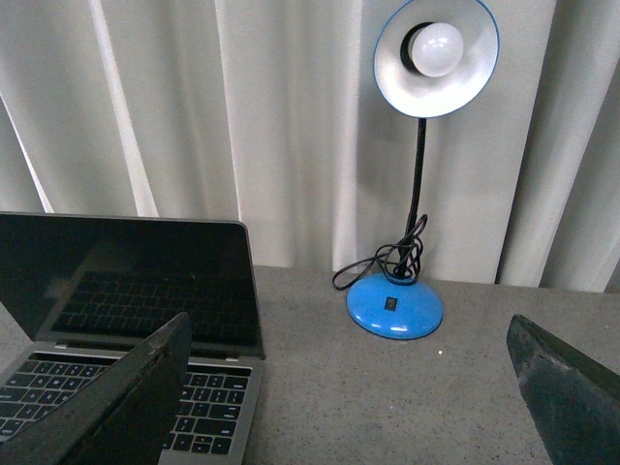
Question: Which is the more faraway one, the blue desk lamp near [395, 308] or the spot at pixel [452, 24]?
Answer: the blue desk lamp near [395, 308]

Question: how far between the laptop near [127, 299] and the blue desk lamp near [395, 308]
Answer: approx. 333 mm

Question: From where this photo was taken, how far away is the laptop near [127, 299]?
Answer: approx. 418 mm

